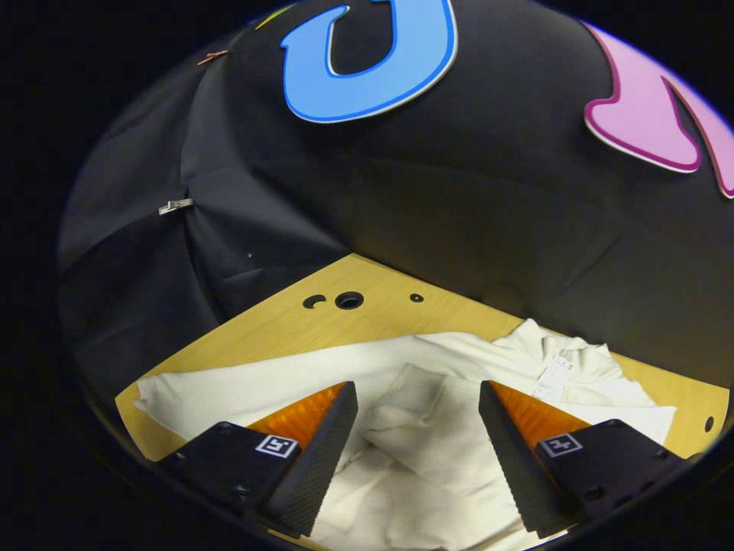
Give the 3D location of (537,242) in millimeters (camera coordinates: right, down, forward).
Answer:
(195, -47, 233)

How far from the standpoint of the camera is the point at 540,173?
0.560 ft

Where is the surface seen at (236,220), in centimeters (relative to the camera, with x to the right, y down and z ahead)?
(-36.9, -16.9, 60.0)

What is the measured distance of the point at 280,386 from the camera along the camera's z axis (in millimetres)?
300

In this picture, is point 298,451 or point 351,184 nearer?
point 298,451

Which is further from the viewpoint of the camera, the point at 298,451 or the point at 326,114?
the point at 326,114

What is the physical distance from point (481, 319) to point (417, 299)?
12.7cm

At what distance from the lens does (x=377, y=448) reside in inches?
8.00

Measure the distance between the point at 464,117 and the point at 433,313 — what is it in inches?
13.67

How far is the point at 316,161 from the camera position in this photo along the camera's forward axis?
0.38 meters

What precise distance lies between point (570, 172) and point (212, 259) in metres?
0.86

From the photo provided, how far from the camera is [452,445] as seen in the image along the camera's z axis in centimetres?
19.2

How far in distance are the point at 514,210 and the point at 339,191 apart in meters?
0.29

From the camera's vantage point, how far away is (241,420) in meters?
0.25

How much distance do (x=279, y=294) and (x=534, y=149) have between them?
0.53 metres

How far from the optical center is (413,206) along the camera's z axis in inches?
13.02

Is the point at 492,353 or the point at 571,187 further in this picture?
the point at 492,353

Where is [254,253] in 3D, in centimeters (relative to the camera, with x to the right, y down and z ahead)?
(-33.6, -7.3, 67.5)

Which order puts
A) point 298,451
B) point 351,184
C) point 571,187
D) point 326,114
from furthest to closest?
point 351,184 → point 326,114 → point 571,187 → point 298,451

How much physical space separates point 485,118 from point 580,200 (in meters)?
0.13

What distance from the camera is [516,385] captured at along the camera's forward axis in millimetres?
250

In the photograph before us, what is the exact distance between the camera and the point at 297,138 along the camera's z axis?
351 millimetres

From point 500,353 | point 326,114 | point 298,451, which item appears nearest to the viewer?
point 298,451
